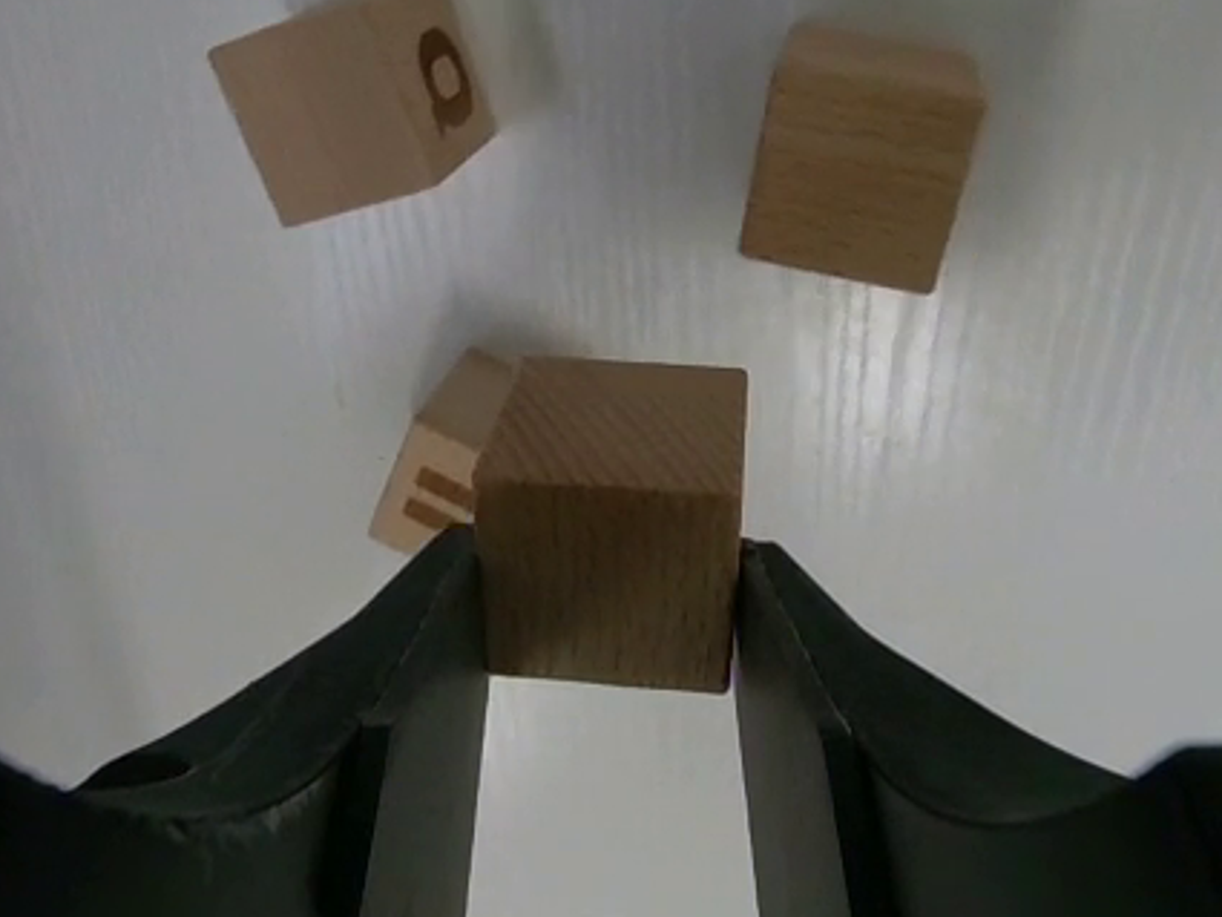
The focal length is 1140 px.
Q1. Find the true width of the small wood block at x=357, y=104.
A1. Probably around 39mm.

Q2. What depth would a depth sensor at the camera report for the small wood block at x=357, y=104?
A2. The small wood block at x=357, y=104 sits about 170mm away.

